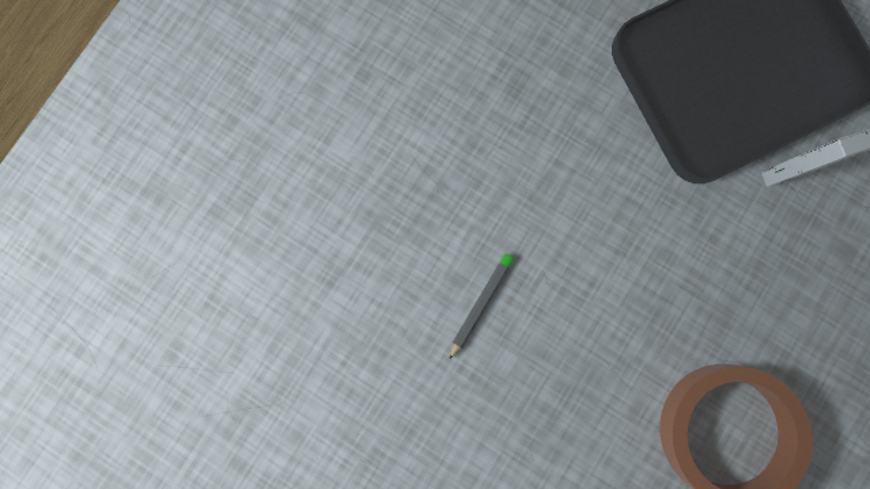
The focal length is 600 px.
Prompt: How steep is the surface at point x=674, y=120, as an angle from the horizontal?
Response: approximately 0 degrees

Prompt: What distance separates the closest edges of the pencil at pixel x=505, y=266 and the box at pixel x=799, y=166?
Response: approximately 0.201 m

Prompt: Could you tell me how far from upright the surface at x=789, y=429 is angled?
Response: approximately 1 degree

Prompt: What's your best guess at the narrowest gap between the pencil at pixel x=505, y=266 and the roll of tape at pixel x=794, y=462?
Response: approximately 0.147 m

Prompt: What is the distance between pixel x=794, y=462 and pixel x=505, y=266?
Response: approximately 0.238 m

